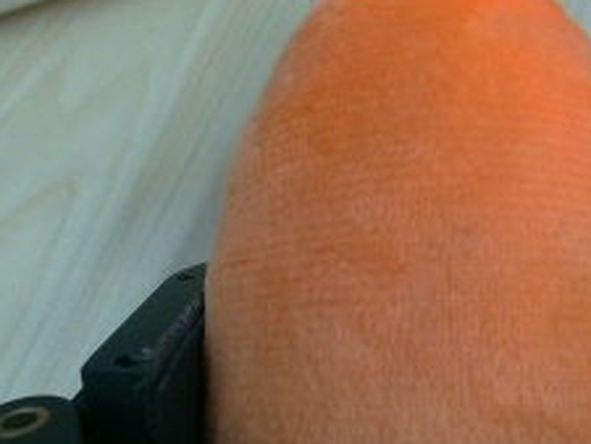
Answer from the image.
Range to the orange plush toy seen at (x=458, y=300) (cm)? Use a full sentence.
As far as I can tell, the orange plush toy seen at (x=458, y=300) is 6.2 cm from the camera.
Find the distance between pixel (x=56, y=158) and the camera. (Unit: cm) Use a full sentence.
From the viewpoint of this photo, pixel (x=56, y=158) is 17.7 cm away.
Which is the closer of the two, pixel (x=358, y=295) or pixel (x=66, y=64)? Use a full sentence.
For pixel (x=358, y=295) versus pixel (x=66, y=64), closer to the camera is pixel (x=358, y=295).
